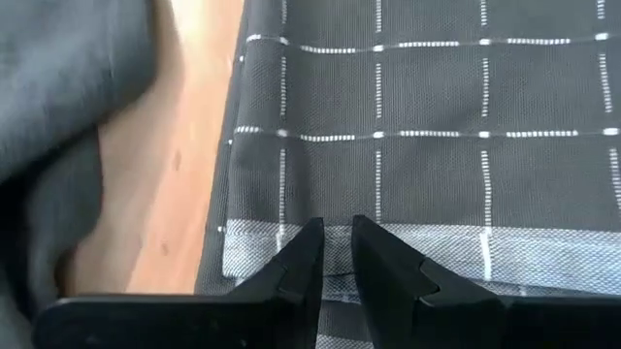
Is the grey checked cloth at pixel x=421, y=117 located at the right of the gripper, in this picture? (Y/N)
Y

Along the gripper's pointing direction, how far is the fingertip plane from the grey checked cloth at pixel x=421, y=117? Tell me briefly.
Still 1.1 centimeters.

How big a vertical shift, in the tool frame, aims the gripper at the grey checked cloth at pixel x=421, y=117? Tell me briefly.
Estimate: 3.8 centimeters up.

